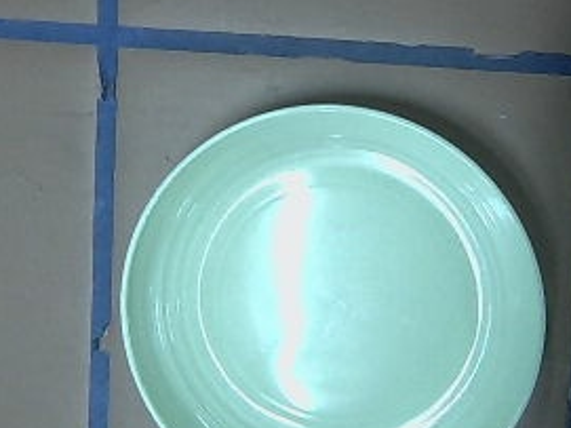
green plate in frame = true
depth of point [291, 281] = 48.6 cm
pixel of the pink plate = not in the image
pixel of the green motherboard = not found
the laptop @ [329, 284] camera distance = not found
